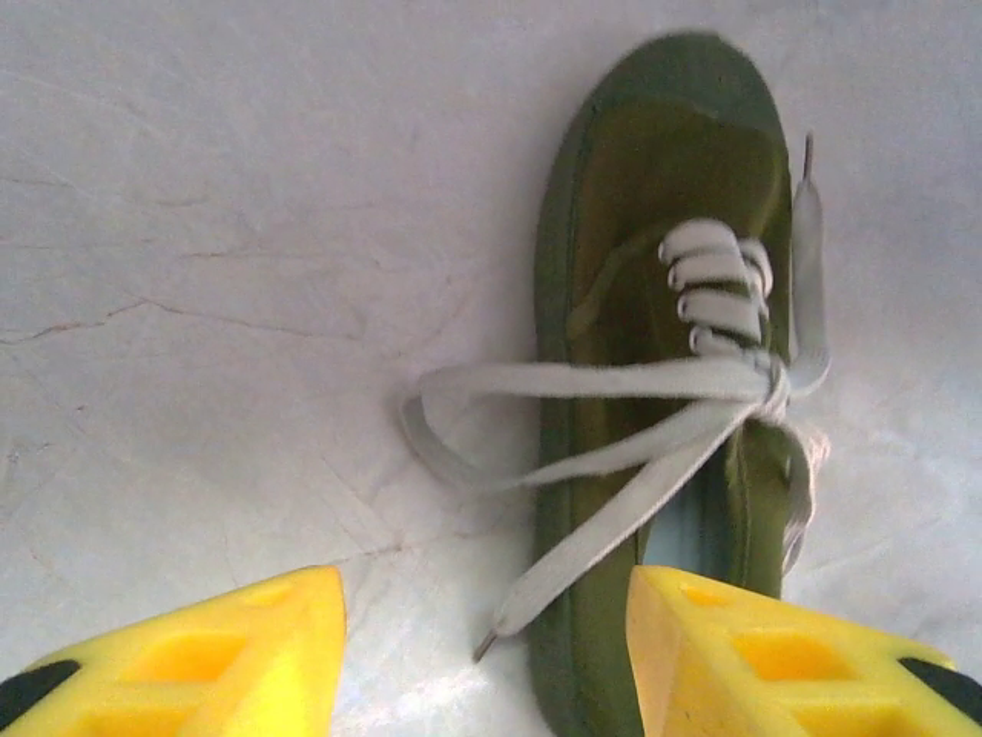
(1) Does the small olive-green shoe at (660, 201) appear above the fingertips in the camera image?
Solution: Yes.
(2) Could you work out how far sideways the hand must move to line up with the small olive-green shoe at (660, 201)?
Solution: Approximately 2.4in to the right.
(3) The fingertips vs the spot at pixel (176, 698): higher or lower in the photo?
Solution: The fingertips are higher in the photo.
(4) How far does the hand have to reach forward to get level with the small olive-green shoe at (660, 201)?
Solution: Approximately 5.7in.
